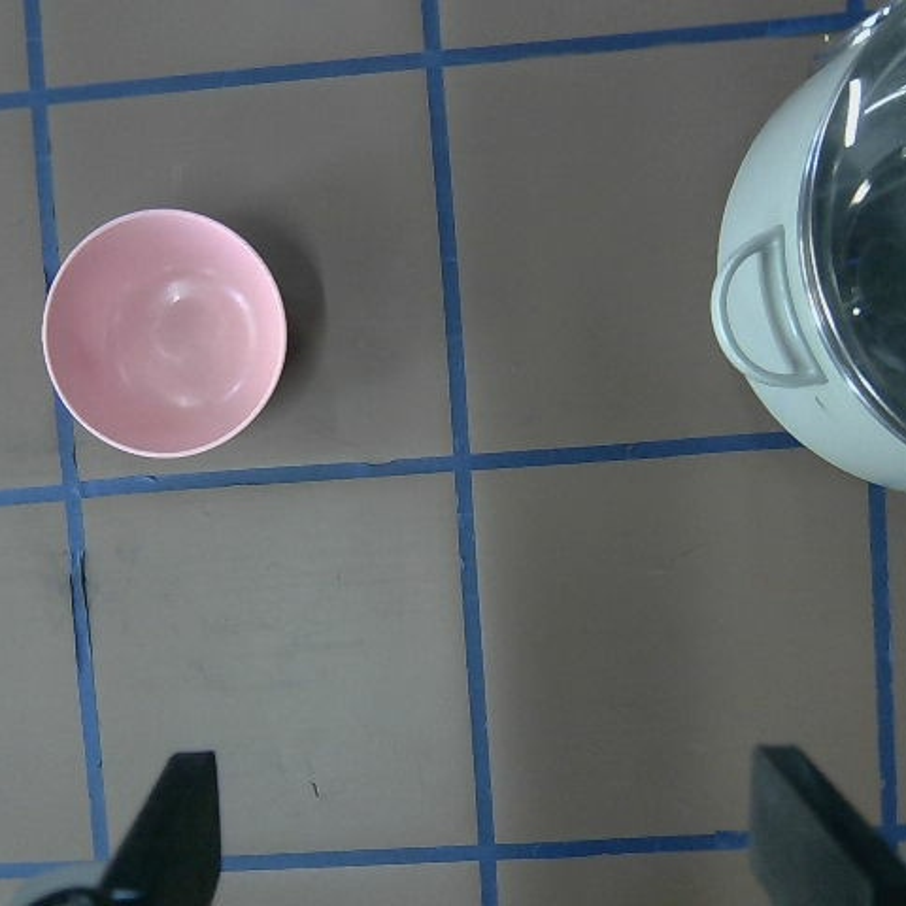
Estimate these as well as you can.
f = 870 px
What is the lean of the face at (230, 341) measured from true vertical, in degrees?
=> 84 degrees
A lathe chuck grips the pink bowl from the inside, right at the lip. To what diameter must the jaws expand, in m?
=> 0.125m
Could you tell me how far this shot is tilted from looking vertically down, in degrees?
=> 3 degrees
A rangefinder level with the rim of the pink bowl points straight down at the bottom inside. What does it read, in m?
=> 0.049m
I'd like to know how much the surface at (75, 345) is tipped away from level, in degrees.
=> 71 degrees
